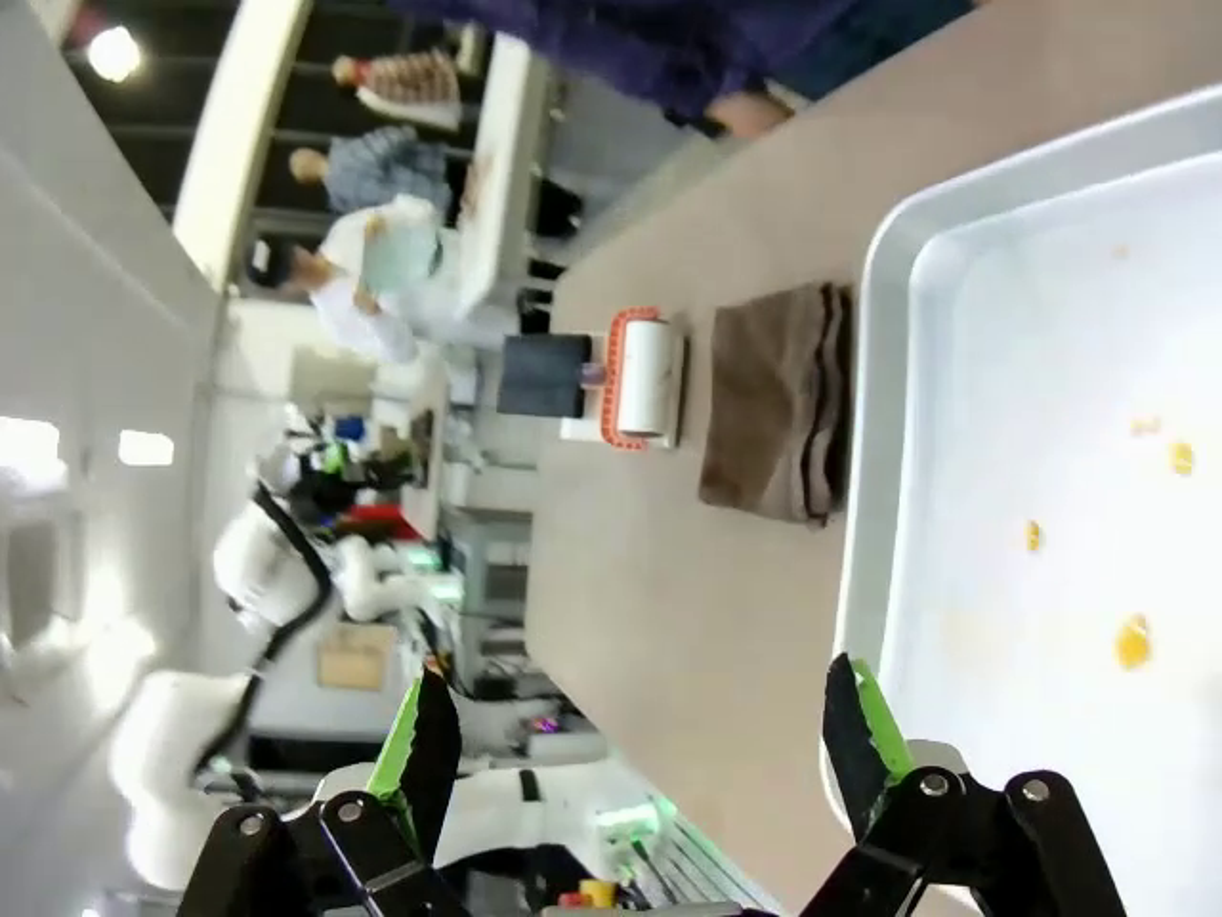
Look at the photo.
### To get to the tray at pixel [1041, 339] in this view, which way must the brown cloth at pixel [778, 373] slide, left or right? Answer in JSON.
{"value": "right"}

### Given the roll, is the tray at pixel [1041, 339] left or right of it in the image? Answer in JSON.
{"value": "right"}

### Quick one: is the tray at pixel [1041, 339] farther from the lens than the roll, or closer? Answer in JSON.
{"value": "closer"}

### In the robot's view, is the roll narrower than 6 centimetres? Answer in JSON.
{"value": true}

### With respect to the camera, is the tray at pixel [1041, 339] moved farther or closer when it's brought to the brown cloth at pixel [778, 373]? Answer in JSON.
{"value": "farther"}

